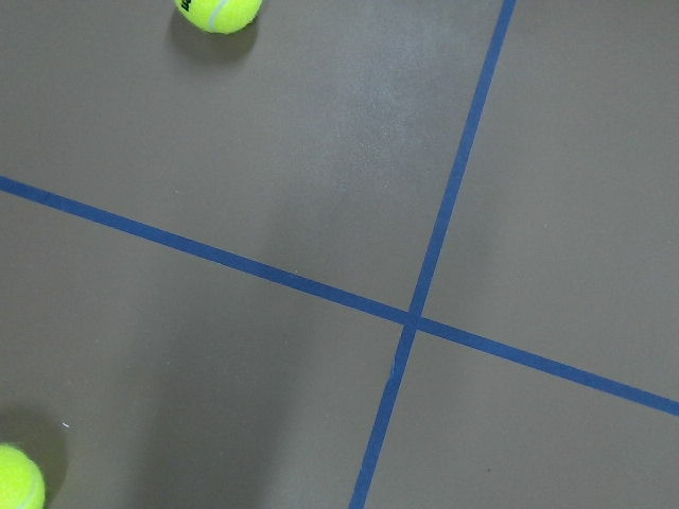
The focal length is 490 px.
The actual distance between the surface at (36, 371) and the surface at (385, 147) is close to 0.30 metres.
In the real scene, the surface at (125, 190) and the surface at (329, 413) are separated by 0.22 metres, point to point.
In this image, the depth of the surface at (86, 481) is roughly 0.33 metres.
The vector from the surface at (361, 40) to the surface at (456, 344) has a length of 0.25 metres.
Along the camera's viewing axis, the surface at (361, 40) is 0.40 metres out.
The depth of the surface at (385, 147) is 0.38 metres.
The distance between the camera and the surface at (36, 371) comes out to 0.34 metres.
